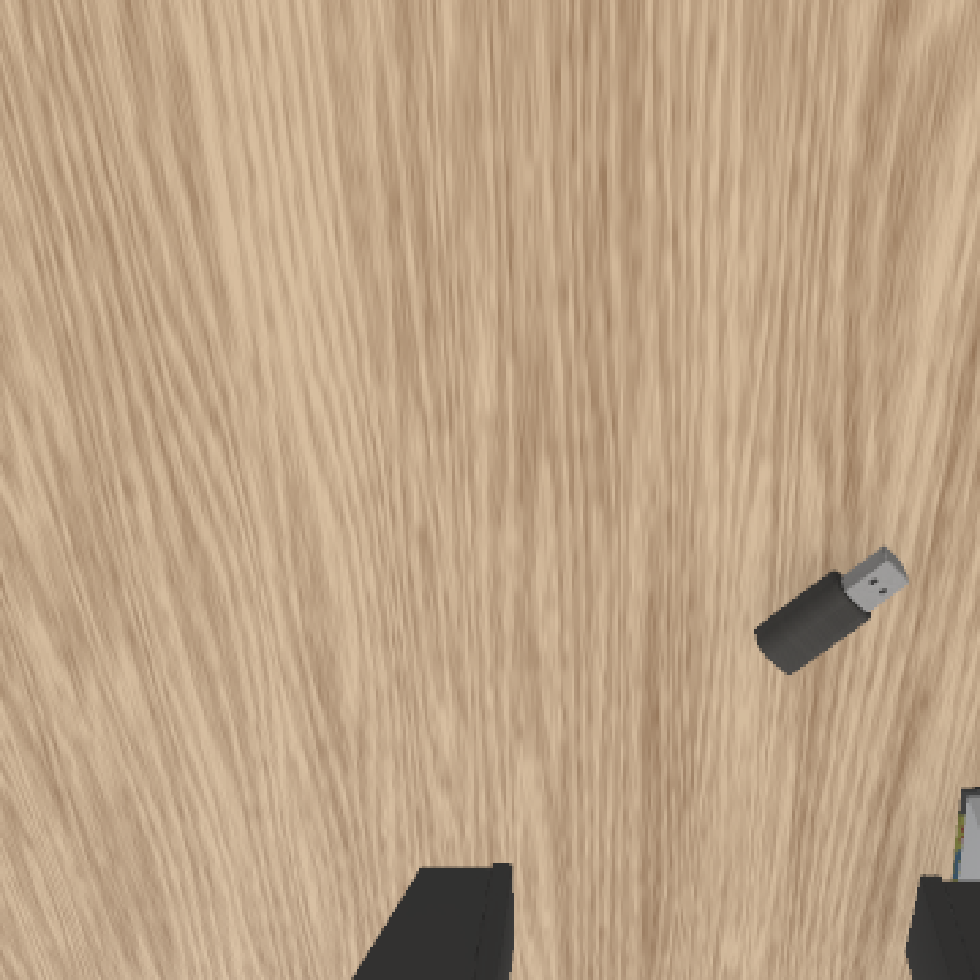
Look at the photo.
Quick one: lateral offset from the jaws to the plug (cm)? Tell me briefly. Something like 3.4 centimeters right.
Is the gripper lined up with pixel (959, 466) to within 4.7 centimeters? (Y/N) N
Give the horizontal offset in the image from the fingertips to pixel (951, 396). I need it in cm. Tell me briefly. 5.7 centimeters right to line up with pixel (951, 396).
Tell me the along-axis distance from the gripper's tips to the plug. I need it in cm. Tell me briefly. Close to 12.3 centimeters.
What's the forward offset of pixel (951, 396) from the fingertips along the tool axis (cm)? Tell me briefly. Approx. 13.1 centimeters.
